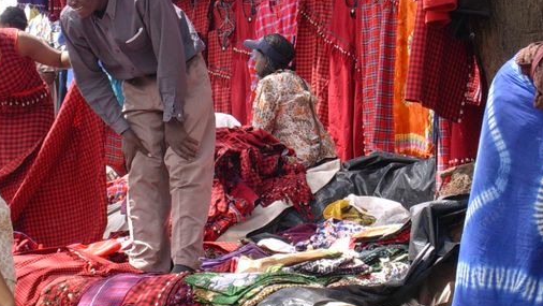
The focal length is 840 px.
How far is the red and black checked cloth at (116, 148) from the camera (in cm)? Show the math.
Endpoints: (108, 128), (119, 175)
Real size: about 33.9 cm
Size in pixels = sqrt((119 - 108)^2 + (175 - 128)^2) = 48 px
Distance from the camera = focal length * real size / size in pixels = 840 * 33.9 / 48 = 593.2 cm
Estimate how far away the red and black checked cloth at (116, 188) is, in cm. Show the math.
Endpoints: (116, 177), (116, 202)
Real size: about 19.4 cm
Size in pixels = 202 - 177 = 25 px
Distance from the camera = focal length * real size / size in pixels = 840 * 19.4 / 25 = 651.8 cm
